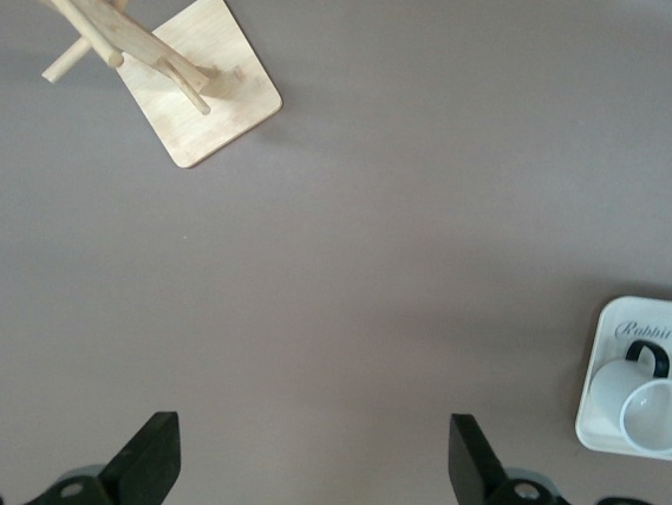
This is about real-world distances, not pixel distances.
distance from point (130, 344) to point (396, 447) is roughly 15.9 in
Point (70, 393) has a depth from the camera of 25.9 in.
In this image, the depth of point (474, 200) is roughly 23.4 in.
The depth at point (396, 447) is 25.4 in.
